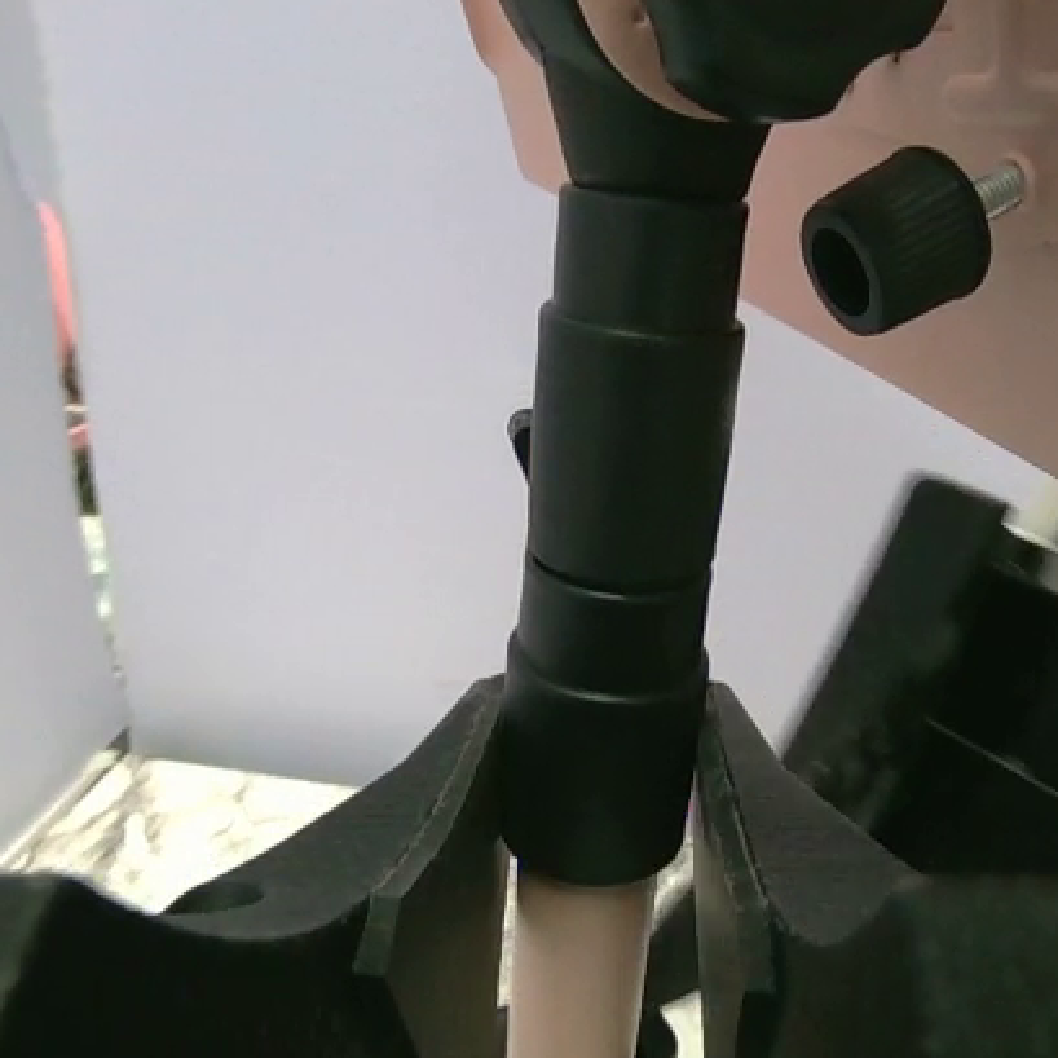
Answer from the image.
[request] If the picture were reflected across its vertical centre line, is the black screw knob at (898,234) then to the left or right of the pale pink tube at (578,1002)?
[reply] Left
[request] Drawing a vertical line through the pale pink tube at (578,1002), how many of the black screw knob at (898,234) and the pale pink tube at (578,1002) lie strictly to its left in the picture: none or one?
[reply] None
